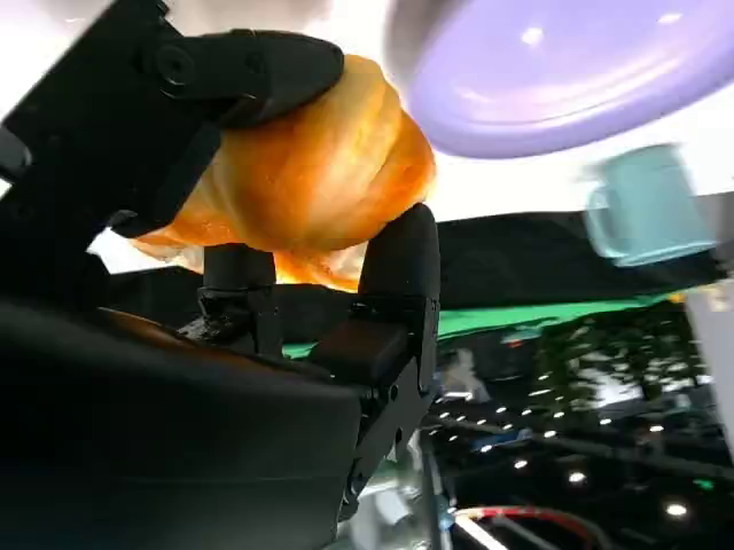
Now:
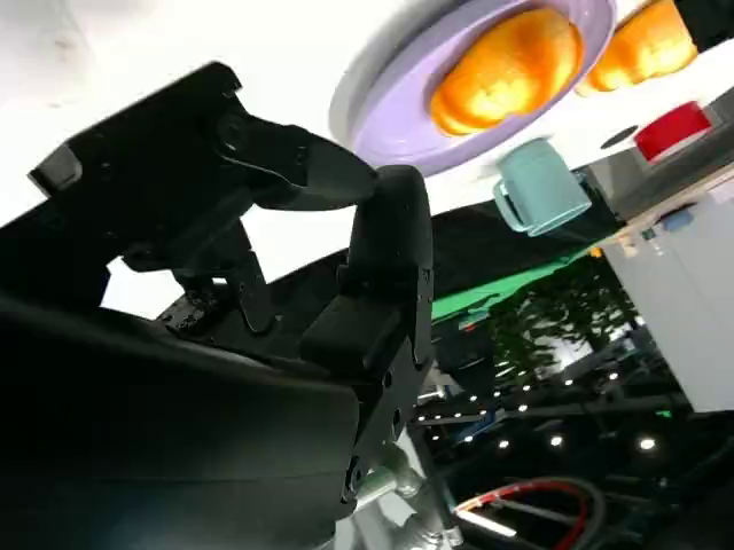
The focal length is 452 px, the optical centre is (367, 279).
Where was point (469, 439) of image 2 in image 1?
[486, 449]
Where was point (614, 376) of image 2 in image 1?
[657, 429]
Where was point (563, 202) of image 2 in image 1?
[674, 234]
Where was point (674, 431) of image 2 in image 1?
[711, 505]
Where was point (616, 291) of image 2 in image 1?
[685, 343]
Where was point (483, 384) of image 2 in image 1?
[514, 400]
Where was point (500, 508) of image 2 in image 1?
[500, 526]
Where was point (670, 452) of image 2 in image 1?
[699, 524]
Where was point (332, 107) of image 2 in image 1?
[390, 23]
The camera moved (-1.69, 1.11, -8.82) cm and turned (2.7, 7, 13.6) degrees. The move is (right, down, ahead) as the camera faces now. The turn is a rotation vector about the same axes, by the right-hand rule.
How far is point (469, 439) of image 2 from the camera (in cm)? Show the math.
Match in image 1: (486, 449)
Lens distortion: small
With the camera's turn undone = (486, 449) rotated by (-2.7, -7, -13.6) degrees = (469, 442)
Disparity in y = 442 − 439 = 3 px, too small to triangulate
Depth by eye ≈ 501.9 cm
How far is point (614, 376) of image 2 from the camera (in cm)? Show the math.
Match in image 1: (657, 429)
Lens distortion: small
With the camera's turn undone = (657, 429) rotated by (-2.7, -7, -13.6) degrees = (615, 379)
Disparity in y = 379 − 376 = 3 px, too small to triangulate
Depth by eye ≈ 448.6 cm
